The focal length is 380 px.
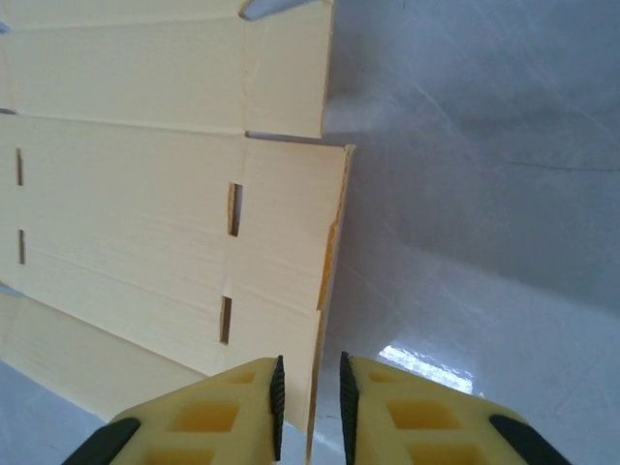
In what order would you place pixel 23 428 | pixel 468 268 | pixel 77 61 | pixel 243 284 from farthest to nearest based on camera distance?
pixel 23 428, pixel 77 61, pixel 243 284, pixel 468 268

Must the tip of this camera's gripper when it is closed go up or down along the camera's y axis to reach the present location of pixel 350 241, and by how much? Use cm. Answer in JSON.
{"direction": "up", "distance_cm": 3.2}

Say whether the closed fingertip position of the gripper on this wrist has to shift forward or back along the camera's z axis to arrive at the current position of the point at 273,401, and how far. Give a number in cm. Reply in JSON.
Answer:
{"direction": "back", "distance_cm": 1.7}

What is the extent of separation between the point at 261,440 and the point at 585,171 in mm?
100

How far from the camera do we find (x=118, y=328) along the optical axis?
0.184m

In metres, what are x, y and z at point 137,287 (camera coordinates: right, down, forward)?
(-0.078, 0.025, 0.175)

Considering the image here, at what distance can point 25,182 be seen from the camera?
205 millimetres

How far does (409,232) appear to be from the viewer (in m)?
0.122

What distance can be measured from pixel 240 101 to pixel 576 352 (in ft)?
0.435

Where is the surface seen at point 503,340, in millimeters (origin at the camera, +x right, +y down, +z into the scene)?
(61, 33, 116)

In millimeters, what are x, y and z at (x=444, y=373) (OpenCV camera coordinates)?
(46, 47, 127)

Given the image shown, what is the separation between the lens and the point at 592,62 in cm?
9.2

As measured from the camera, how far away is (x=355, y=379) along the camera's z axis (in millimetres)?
76

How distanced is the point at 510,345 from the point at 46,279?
8.90 inches

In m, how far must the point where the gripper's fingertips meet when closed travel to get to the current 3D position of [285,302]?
0.048

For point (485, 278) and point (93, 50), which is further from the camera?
point (93, 50)

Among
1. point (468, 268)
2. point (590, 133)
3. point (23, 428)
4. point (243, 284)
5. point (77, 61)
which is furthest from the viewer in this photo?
point (23, 428)

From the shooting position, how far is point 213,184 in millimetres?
148

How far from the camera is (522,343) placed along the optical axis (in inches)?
4.47

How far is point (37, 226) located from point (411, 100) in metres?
0.204

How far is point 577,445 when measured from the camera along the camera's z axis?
113 millimetres

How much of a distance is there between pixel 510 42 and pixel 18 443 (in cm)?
40.4

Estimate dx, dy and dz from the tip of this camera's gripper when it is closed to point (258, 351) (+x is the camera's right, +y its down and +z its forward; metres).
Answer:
(-0.020, 0.010, 0.054)

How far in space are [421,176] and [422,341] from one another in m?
0.055

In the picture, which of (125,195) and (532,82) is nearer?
(532,82)

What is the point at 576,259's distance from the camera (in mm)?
103
